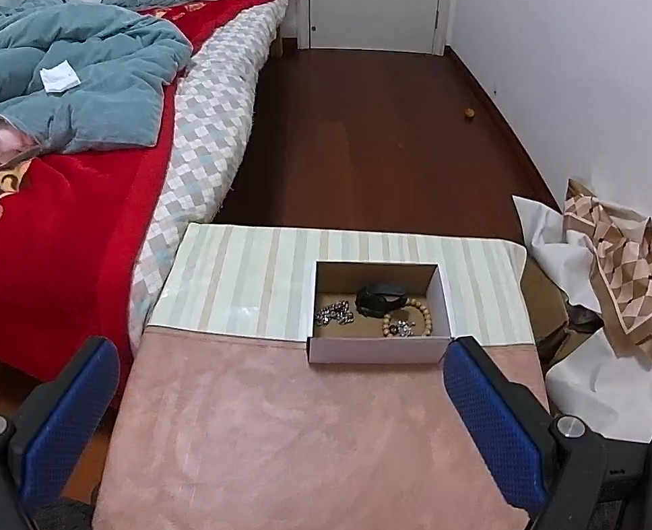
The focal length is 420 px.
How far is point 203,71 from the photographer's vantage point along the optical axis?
3.321 ft

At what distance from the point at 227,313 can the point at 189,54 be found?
2.689 feet

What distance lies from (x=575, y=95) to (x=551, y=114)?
0.178 metres

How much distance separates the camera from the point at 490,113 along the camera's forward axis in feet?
6.114

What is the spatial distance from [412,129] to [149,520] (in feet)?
5.773

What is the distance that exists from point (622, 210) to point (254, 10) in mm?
1544

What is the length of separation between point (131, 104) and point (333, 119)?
3.867 feet

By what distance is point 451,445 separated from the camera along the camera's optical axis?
1.574ft

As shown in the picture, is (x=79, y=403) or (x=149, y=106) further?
(x=149, y=106)

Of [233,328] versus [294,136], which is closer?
[233,328]

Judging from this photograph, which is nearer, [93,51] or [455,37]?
[93,51]

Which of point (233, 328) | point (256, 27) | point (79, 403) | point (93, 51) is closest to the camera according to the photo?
point (79, 403)

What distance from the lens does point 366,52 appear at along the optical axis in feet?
7.755

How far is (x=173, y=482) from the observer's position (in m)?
0.425

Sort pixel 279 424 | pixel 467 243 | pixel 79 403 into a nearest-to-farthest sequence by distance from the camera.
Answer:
pixel 79 403
pixel 279 424
pixel 467 243

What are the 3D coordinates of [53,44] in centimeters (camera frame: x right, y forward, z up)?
(-75.6, 84.8, 60.8)

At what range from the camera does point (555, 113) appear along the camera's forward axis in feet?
4.266

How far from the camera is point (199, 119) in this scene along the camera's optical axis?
0.872 meters

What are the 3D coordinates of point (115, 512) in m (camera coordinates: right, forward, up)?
(-0.239, 0.385, -0.308)

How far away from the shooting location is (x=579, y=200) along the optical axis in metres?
1.041

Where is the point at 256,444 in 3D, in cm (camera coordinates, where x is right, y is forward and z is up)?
(-7.9, 47.1, -22.3)

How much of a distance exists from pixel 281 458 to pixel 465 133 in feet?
5.624

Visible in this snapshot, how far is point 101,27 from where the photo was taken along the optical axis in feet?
2.961
